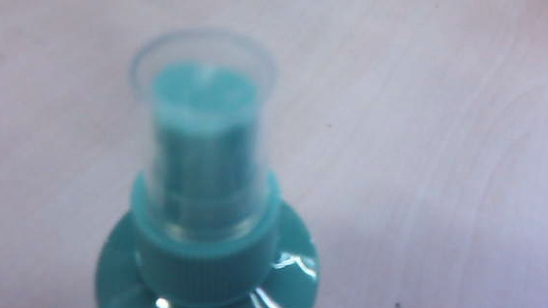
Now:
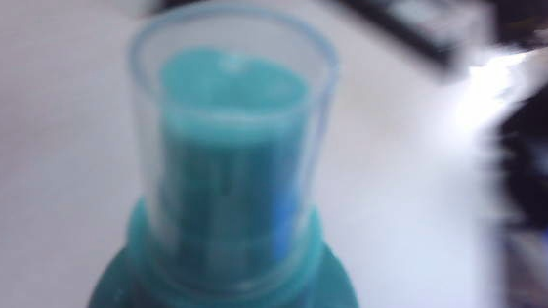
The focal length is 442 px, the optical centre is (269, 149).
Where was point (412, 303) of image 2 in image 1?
out of view
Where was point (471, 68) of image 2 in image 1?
out of view
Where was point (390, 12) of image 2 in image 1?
out of view
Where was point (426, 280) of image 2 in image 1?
out of view
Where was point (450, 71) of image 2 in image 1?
out of view
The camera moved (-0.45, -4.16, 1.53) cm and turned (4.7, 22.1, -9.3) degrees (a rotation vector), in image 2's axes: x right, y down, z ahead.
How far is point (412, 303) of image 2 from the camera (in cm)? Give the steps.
In image 1: out of view, so can't triangulate
Depth by eye ≈ 26.7 cm
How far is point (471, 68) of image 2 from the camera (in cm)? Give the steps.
In image 1: out of view, so can't triangulate
Depth by eye ≈ 66.0 cm
